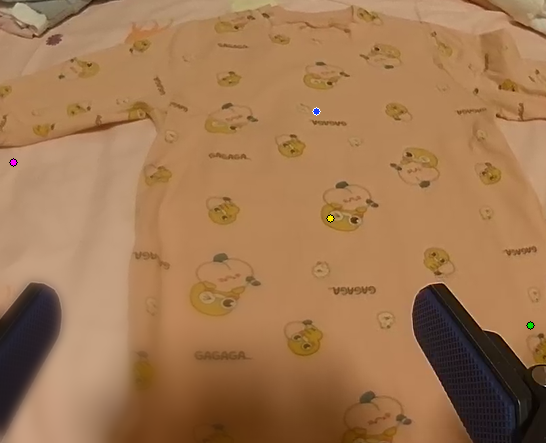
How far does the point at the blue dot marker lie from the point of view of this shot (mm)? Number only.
382
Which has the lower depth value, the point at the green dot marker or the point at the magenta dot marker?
point at the green dot marker
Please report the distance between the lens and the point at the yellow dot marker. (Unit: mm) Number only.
320
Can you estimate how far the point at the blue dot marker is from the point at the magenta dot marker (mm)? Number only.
298
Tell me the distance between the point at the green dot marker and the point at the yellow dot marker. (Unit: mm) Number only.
185
